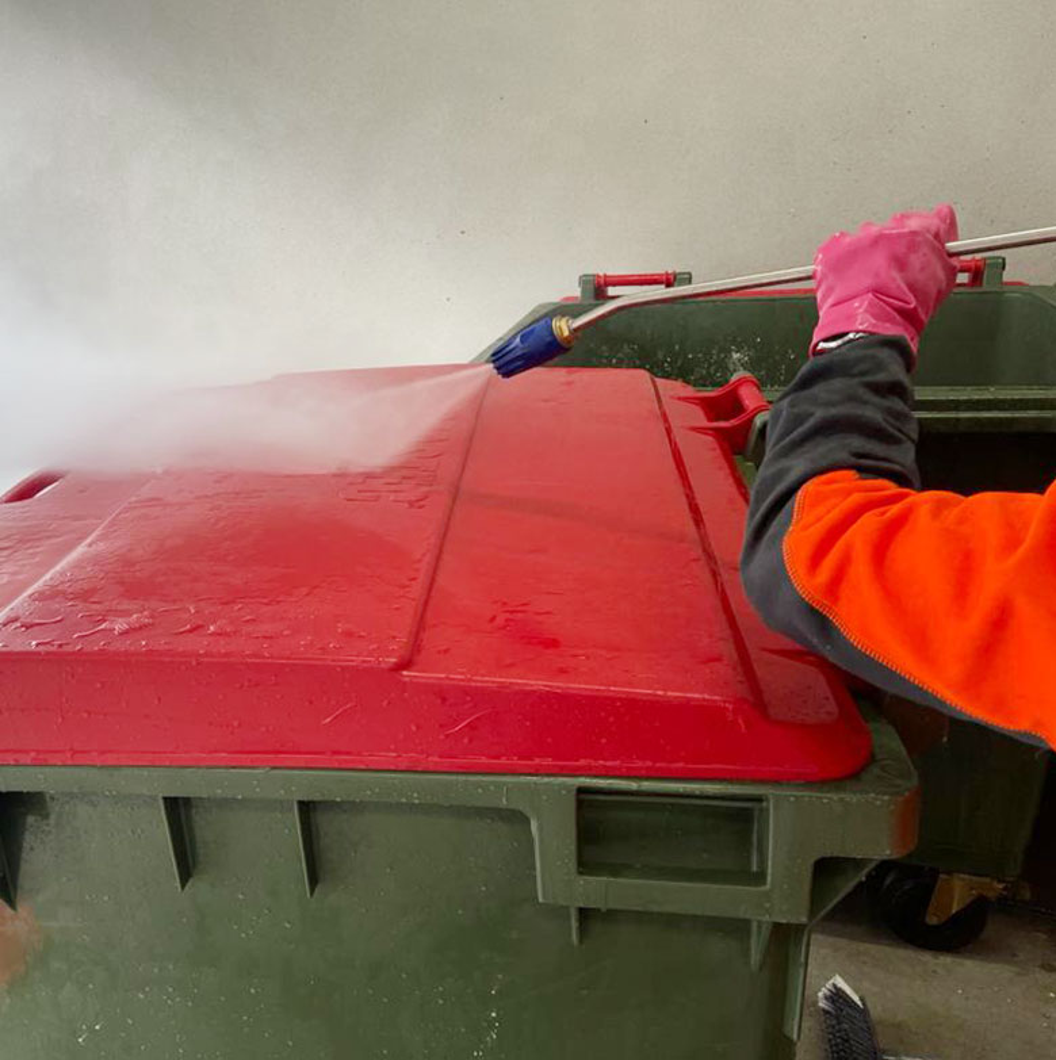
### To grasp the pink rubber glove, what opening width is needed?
0.12 m.

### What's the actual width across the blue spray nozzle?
0.04 m.

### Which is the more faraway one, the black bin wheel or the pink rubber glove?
The black bin wheel.

